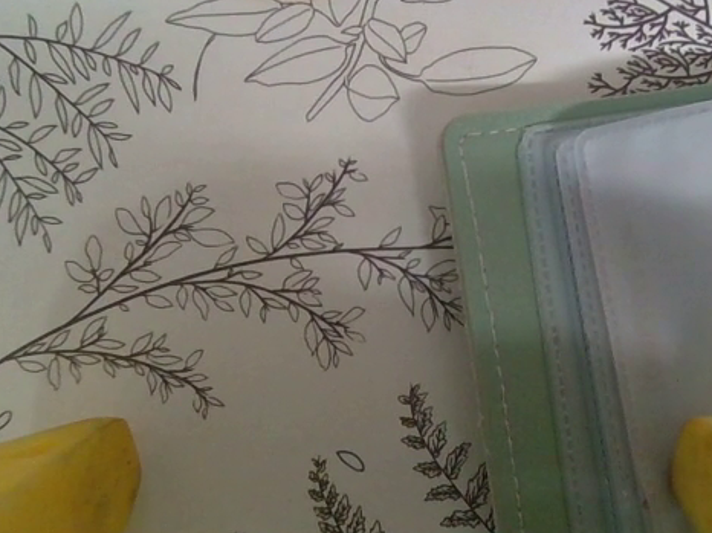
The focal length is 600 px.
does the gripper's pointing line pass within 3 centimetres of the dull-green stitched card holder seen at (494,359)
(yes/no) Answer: yes
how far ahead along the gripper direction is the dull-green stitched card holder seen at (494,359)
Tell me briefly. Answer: Still 1.0 centimetres.
